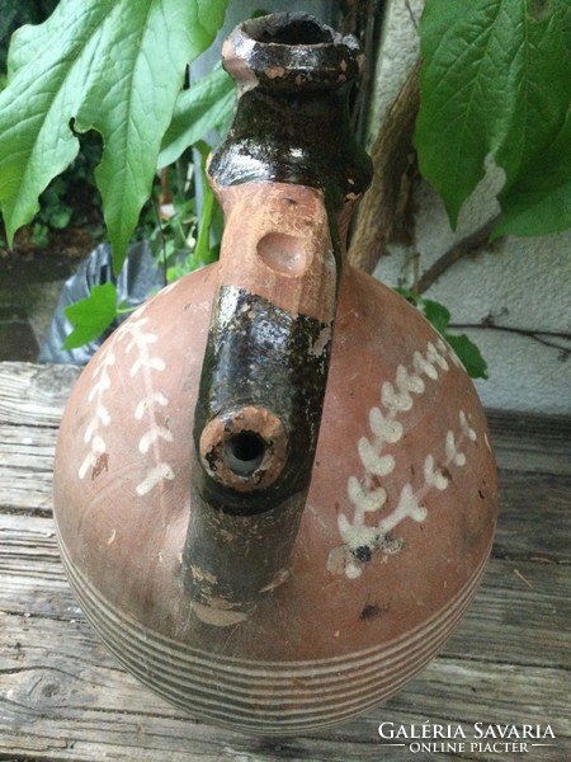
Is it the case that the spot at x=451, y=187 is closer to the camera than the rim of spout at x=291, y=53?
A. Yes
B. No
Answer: B
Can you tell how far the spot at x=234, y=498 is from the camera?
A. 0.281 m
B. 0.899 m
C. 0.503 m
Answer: C
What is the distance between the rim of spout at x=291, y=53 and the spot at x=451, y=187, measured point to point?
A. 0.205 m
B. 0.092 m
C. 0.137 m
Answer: A
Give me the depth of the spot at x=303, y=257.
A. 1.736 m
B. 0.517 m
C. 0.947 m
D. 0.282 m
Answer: B
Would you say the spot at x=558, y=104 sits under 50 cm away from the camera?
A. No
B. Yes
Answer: A
